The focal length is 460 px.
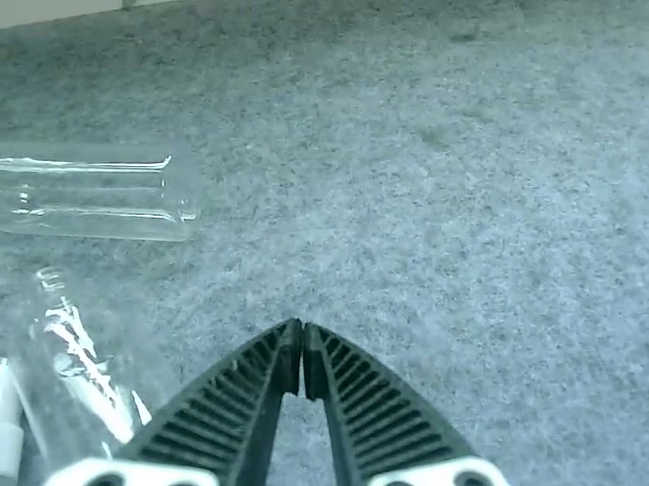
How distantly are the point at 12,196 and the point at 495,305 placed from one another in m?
0.24

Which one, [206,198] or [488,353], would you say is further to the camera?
[206,198]

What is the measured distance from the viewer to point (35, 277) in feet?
0.66

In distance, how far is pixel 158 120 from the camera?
26.7cm

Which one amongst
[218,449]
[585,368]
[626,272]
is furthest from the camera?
[626,272]

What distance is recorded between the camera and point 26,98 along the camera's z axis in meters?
0.28

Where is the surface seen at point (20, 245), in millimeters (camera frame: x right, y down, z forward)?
(-146, 1, 213)

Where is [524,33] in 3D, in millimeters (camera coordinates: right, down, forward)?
(131, -146, 317)

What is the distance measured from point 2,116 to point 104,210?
0.383 feet

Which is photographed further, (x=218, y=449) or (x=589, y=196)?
(x=589, y=196)

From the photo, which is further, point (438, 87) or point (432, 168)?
point (438, 87)

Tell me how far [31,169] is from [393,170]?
16.6 cm

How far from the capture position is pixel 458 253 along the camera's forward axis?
0.670 ft

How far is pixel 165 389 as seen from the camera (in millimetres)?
170

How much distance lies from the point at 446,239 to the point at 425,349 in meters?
0.06

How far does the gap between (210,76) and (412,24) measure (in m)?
0.15

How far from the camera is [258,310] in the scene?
18.9 centimetres

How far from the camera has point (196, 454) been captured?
3.13 inches

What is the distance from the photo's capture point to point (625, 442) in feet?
0.51

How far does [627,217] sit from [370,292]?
0.421ft

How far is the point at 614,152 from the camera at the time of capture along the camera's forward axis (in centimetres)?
24.3

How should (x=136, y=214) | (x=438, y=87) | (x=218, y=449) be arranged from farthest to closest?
(x=438, y=87) → (x=136, y=214) → (x=218, y=449)

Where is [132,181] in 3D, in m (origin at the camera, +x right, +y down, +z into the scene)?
(-0.104, -0.032, 0.235)
